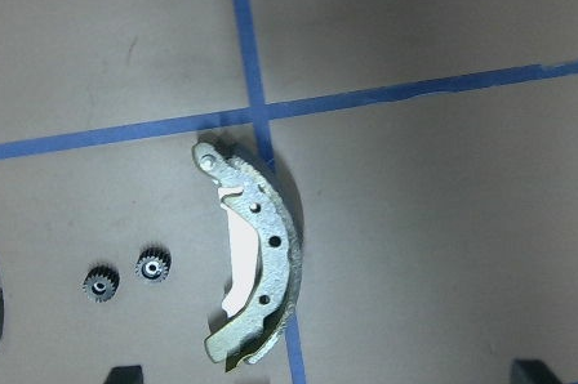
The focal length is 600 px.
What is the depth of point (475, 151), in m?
0.39
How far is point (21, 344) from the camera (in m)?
0.43
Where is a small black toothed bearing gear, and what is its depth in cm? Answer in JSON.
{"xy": [102, 280], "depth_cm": 40.7}
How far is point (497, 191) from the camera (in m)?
0.40
